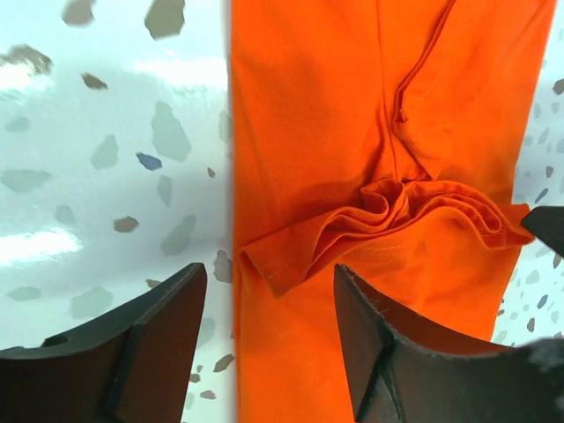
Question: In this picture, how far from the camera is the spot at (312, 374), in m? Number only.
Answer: 0.211

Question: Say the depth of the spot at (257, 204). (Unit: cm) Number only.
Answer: 17.3

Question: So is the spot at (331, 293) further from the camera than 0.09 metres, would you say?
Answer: Yes.

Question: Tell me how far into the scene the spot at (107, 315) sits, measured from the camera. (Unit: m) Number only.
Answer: 0.089

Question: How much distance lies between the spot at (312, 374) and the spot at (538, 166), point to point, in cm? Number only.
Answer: 23.3

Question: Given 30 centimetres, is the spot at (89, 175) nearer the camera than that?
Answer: Yes.

